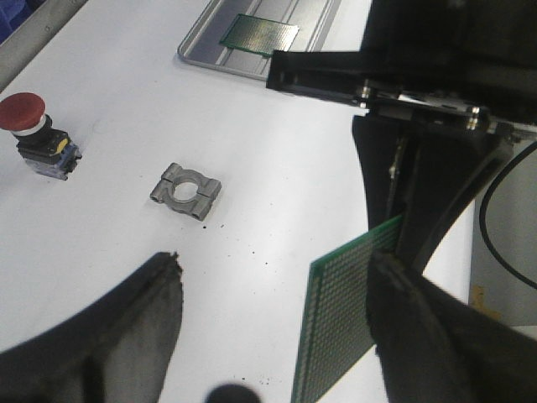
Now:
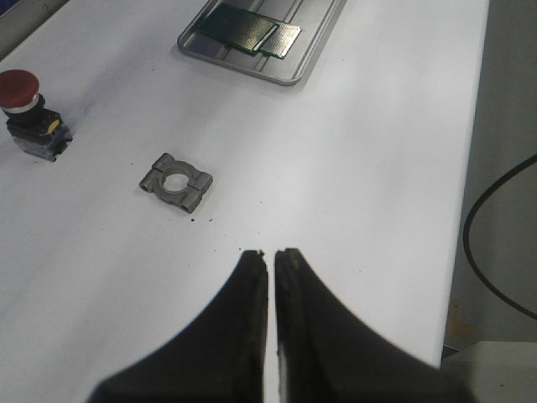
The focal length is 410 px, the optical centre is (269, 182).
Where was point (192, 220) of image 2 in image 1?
[204, 227]
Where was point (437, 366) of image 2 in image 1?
hidden
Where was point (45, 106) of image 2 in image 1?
[53, 126]
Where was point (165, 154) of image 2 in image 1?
[173, 163]
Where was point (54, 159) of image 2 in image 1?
[65, 178]
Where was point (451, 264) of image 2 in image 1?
[468, 253]
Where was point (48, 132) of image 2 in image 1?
[57, 151]
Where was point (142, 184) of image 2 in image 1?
[152, 195]
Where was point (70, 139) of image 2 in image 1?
[80, 157]
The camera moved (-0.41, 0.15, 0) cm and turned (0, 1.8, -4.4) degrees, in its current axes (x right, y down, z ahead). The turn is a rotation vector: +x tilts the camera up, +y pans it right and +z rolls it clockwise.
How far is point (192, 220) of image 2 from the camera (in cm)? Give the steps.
In image 1: (204, 227)
Lens distortion: small
With the camera's turn undone = (204, 227) rotated by (0, -1.8, 4.4) degrees = (187, 222)
Parallax in x = 187 - 192 = -5 px, too small to triangulate
Depth ~ 34.8 cm
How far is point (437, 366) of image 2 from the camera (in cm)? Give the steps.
In image 1: hidden, so can't triangulate
Depth ~ 29.6 cm
